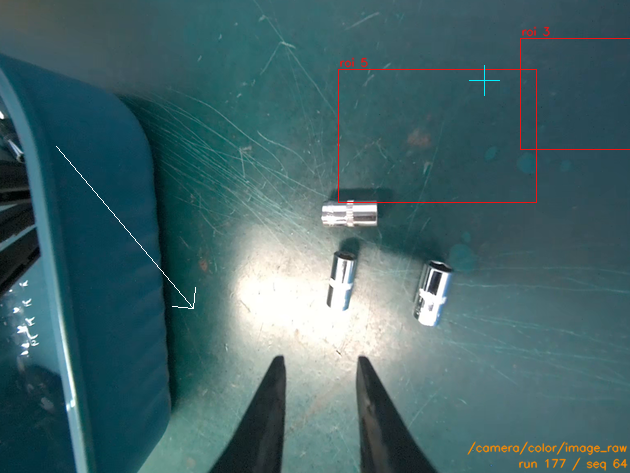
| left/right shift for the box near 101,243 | Left by 3.7 in. |
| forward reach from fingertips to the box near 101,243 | 1.6 in. |
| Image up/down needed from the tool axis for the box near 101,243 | Up. |
